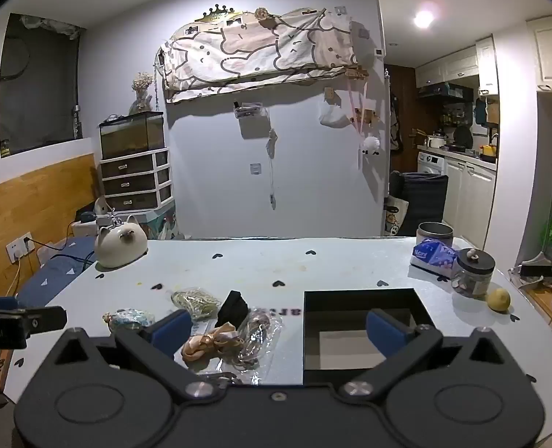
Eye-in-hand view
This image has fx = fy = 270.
Query: Is the separation between the surface at (x=361, y=304) and the camera under 0.32 m? Return a boolean.
Result: false
Query: Along the viewing direction, how far away is the surface at (x=294, y=172)? A rough figure will do.
Result: around 1.36 m
Query: Tell me the distance between the camera and the surface at (x=209, y=268). A rough figure will do.
Result: around 0.68 m
